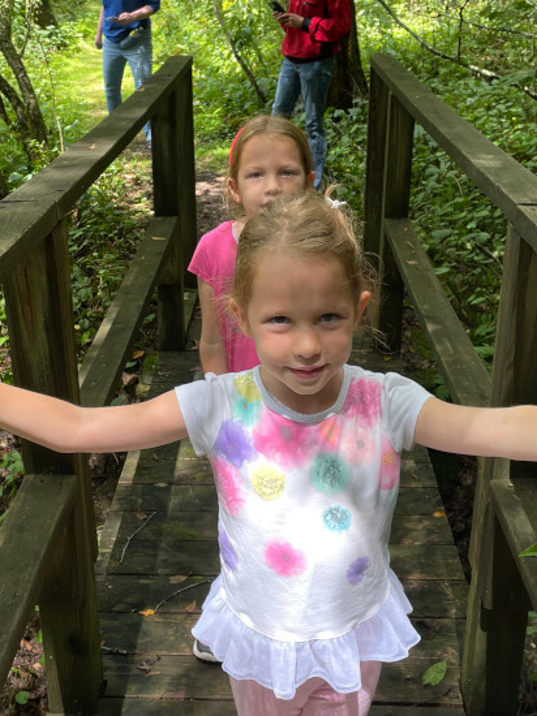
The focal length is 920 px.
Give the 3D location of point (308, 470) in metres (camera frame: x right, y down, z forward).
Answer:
(0.07, 0.19, 1.60)

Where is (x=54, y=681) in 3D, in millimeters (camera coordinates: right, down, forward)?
(-567, 853, 2454)

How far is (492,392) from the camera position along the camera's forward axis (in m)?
2.23

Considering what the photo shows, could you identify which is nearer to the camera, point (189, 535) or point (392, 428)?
point (392, 428)

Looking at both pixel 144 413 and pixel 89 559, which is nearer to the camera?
pixel 144 413

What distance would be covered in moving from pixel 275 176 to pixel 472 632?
1.32 m

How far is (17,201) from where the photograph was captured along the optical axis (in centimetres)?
199

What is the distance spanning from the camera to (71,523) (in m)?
2.28

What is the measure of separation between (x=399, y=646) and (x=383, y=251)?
2.82 m

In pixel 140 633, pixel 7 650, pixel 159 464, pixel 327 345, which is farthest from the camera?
pixel 159 464

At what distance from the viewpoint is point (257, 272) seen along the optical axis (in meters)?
1.51

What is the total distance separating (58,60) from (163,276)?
25.8 ft

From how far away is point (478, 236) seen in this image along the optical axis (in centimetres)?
514

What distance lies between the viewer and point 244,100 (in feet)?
30.6

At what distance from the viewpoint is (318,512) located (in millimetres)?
1600

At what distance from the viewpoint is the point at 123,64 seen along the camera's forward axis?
7.29m

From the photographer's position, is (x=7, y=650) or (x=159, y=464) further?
(x=159, y=464)

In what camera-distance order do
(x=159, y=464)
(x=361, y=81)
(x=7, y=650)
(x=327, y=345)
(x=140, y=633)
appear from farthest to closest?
(x=361, y=81) > (x=159, y=464) > (x=140, y=633) > (x=7, y=650) > (x=327, y=345)

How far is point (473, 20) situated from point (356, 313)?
8.72 metres

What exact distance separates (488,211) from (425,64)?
3909 millimetres

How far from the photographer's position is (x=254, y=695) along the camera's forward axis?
1.79 metres

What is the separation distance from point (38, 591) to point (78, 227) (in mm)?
4786

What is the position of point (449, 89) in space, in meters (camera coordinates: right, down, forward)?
(1.52, -2.27, 7.72)
